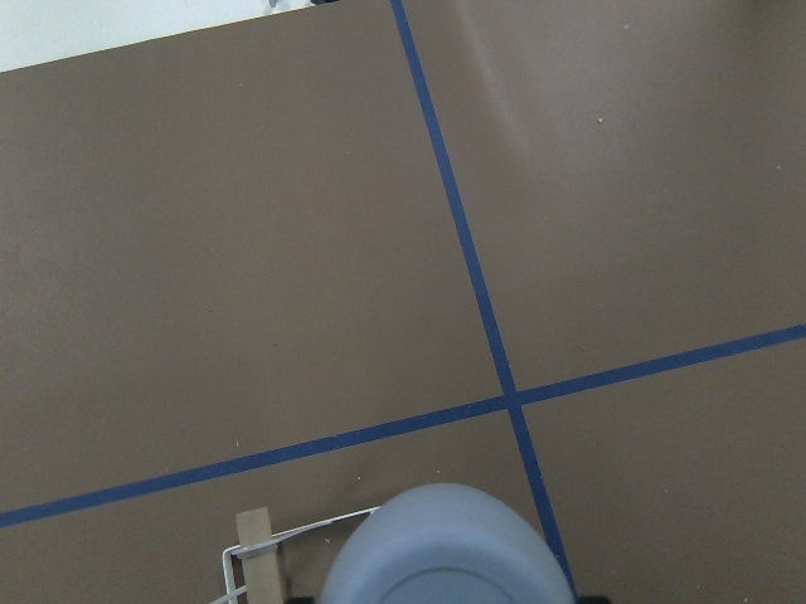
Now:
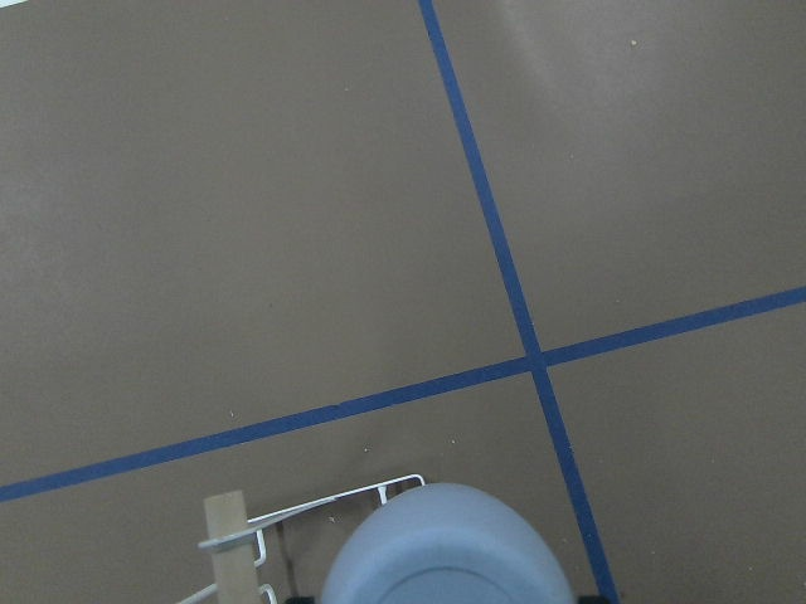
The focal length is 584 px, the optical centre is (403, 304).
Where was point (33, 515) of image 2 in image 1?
[49, 536]
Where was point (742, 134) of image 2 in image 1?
[693, 202]
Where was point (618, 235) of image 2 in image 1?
[585, 289]
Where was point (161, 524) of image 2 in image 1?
[170, 544]
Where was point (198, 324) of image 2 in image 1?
[208, 360]
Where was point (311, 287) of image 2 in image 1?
[312, 329]
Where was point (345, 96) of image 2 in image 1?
[346, 158]
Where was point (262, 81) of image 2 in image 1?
[271, 142]
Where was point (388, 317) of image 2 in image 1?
[381, 358]
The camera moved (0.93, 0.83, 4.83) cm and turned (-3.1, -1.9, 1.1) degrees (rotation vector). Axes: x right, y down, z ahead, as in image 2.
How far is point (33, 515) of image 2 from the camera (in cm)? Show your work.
In image 1: (49, 536)
Lens distortion: small
With the camera's turn undone = (49, 536) rotated by (3.1, 1.9, -1.1) degrees = (86, 502)
Disparity in x = 86 - 33 = 53 px
Pixels from centre = 86 - 403 = -317 px
Depth = (focal length * move right - pixels from centre * move ahead) / disparity = (584 * 0.93 - (-317) * 4.83) / 53 = (543.12 - (-1531.11)) / 53 = 2074.23 / 53 = 39.1 cm
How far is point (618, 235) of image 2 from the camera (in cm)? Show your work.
In image 1: (585, 289)
Lens distortion: small
With the camera's turn undone = (585, 289) rotated by (3.1, 1.9, -1.1) degrees = (606, 253)
Disparity in y = 253 - 235 = 18 px
Pixels from centre = 253 - 304 = -51 px
Depth = (focal length * move down - pixels from centre * move ahead) / disparity = (584 * 0.83 - (-51) * 4.83) / 18 = (484.72 - (-246.33)) / 18 = 731.05 / 18 = 40.6 cm
